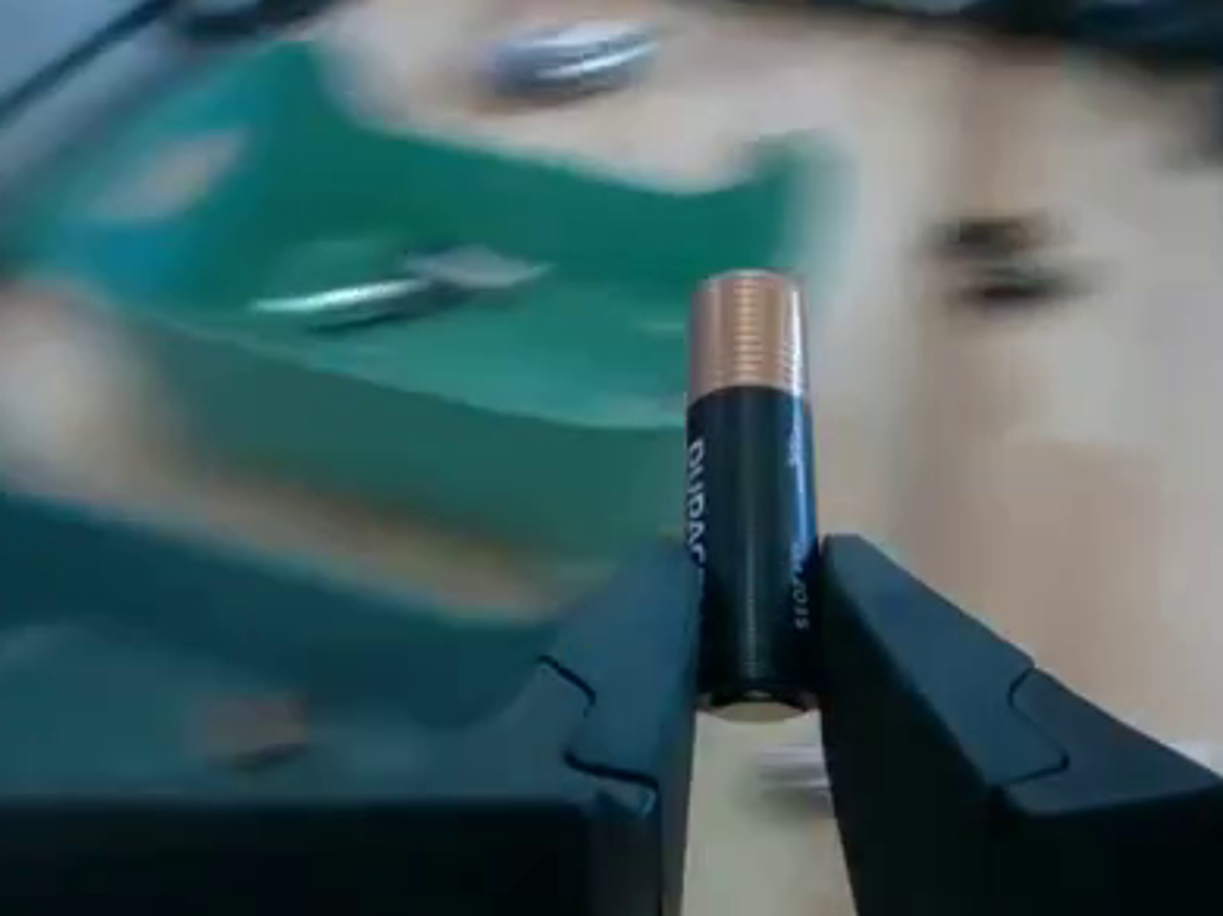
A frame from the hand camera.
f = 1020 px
The range from the camera to the copper-tipped battery is four inches.
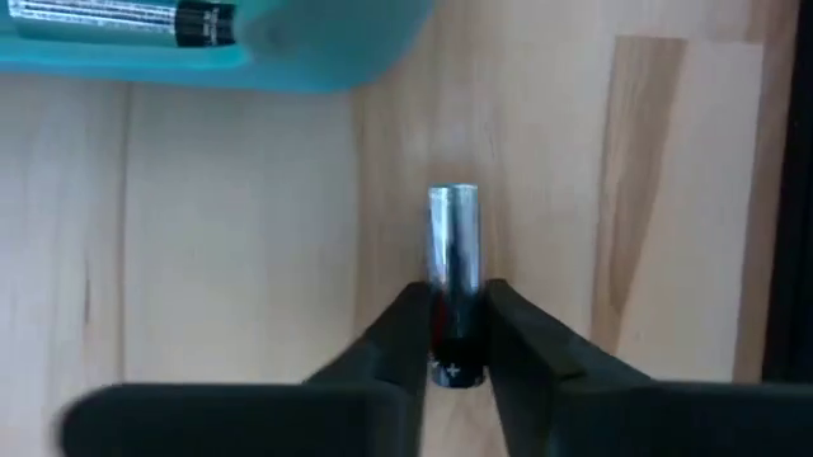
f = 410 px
The range from the camera to the silvery battery is four inches.
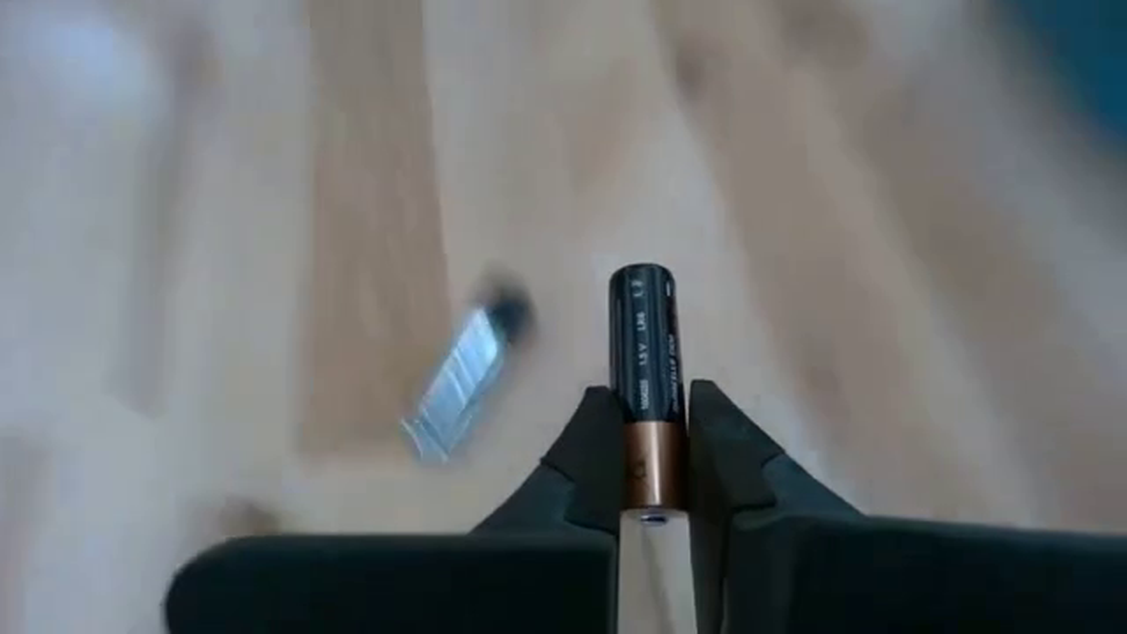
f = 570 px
The range from the camera to the silvery battery is six inches.
